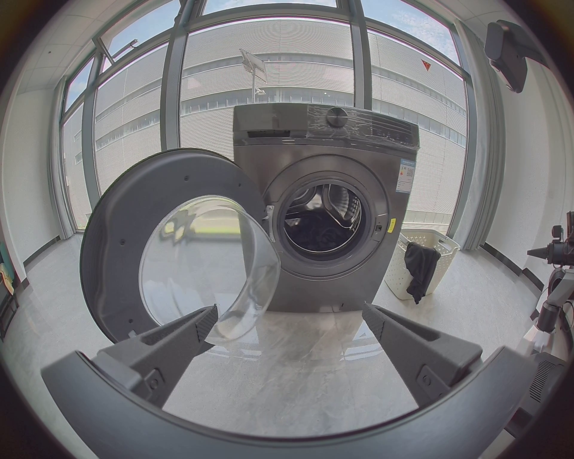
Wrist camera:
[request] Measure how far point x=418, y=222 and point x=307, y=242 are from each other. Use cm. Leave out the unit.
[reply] 146.6
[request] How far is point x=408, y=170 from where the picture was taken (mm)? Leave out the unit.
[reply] 406
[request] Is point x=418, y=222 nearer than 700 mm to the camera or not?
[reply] No.
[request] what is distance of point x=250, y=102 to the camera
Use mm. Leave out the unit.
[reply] 947
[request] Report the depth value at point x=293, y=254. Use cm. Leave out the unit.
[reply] 55.6
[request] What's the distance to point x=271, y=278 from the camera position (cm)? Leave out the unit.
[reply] 36.5
